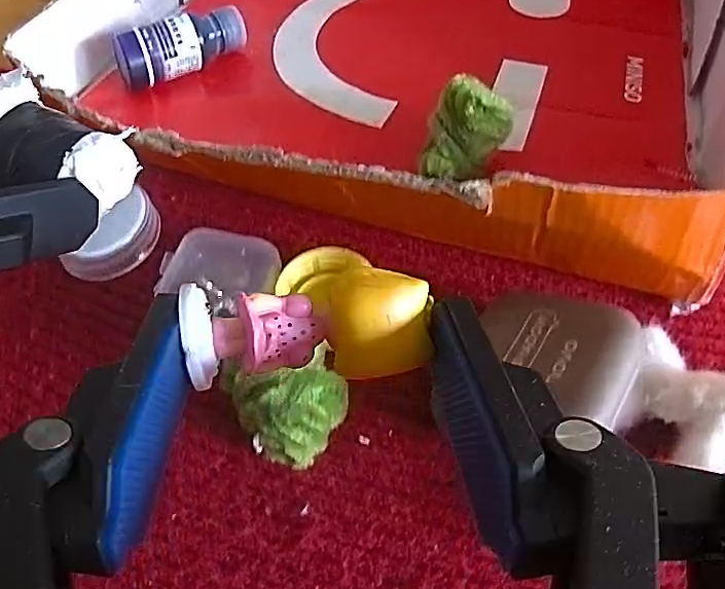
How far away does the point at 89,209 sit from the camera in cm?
14.6

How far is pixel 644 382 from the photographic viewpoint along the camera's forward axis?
0.164m

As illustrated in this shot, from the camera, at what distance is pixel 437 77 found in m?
0.262

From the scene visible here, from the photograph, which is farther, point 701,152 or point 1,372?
point 701,152

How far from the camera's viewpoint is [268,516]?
0.164 meters

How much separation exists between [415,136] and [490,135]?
0.043 m

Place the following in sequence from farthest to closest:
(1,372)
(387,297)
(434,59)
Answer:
(434,59), (1,372), (387,297)

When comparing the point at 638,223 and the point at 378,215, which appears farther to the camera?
the point at 378,215

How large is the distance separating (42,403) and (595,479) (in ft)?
0.552

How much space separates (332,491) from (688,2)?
0.294 meters

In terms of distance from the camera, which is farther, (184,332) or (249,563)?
(249,563)

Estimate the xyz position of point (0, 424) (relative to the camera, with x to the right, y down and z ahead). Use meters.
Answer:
(-0.113, 0.048, 0.179)

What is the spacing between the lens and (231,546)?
0.159m

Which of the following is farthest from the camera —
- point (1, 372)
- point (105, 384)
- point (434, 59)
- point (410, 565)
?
point (434, 59)

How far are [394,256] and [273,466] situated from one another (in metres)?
0.080

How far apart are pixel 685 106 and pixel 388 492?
0.644 feet

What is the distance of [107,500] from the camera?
0.240ft

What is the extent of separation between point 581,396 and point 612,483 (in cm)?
7.6

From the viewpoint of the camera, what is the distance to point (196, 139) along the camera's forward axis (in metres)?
0.241

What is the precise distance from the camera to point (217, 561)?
0.157 metres

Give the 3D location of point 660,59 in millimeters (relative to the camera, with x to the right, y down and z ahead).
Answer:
(142, -102, 259)

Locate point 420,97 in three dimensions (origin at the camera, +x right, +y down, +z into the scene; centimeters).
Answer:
(2.5, -8.1, 25.3)

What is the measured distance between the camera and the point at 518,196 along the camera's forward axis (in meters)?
0.158
